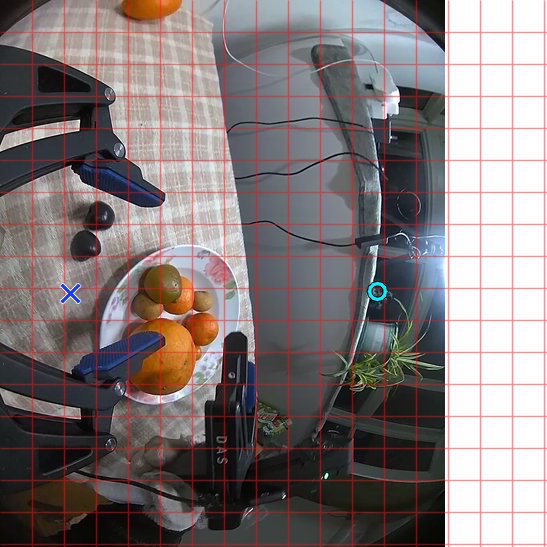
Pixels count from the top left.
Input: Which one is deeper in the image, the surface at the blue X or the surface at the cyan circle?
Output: the surface at the cyan circle
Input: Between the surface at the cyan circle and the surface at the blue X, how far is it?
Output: 48.8 inches
